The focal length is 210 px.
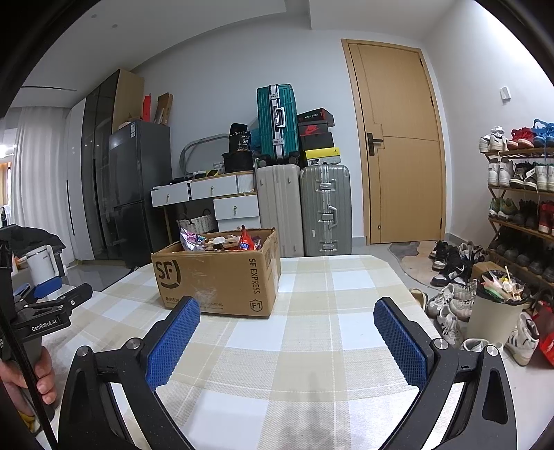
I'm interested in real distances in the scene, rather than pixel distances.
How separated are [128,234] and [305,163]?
214.7 cm

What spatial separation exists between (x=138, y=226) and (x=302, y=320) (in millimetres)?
2385

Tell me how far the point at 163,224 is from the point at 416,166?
3.078 m

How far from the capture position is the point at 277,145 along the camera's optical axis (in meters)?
1.645

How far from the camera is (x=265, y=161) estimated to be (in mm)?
1741

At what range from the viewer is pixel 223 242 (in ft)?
1.168

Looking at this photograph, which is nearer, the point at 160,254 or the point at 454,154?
the point at 160,254

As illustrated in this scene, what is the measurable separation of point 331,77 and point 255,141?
1.192 metres

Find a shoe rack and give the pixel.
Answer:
[519, 194]

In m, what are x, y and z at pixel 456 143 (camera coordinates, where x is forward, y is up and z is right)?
(1.799, 1.188, 2.091)

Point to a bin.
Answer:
(497, 312)

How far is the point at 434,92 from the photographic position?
172.3cm

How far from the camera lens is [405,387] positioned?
16.4 cm

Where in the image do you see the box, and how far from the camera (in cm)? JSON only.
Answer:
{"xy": [216, 282], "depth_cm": 32.7}

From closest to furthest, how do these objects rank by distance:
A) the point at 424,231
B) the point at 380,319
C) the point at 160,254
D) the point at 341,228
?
the point at 380,319 < the point at 160,254 < the point at 341,228 < the point at 424,231

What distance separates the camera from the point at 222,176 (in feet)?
5.762

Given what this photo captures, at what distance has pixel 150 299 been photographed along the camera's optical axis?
0.399 meters

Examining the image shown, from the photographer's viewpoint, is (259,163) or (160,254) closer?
(160,254)

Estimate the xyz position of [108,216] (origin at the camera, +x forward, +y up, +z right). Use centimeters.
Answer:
(204.6, 30.9, -233.2)

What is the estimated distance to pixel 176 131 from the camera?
2.170m
